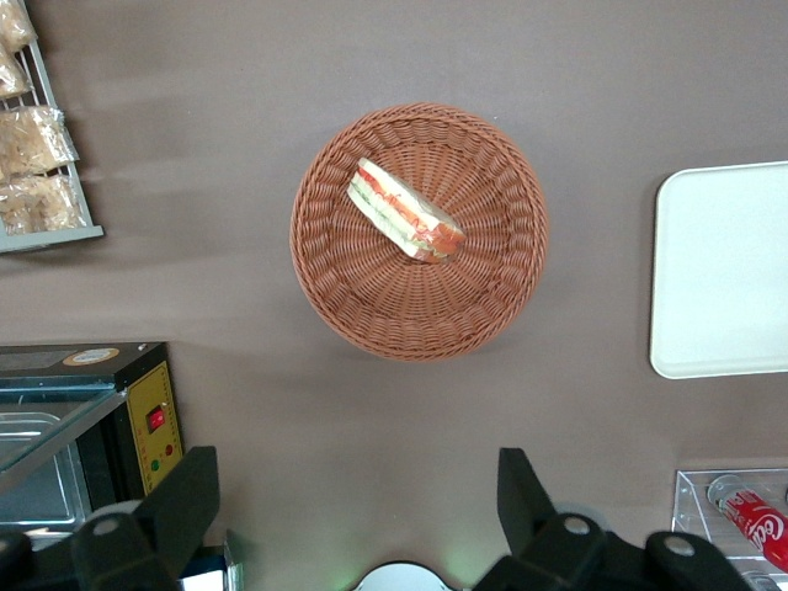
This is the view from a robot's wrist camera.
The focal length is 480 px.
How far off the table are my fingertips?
452 mm.
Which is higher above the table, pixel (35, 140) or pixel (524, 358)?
Pixel (35, 140).
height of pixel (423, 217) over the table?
123 mm.
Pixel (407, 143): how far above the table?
17 mm.
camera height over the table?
597 mm.
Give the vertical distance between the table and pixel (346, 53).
0 mm.
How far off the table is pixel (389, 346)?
48 mm.
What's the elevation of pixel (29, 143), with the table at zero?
52 mm.
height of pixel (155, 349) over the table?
30 mm.
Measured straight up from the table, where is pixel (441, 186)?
17 mm.
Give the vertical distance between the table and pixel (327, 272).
24 mm.
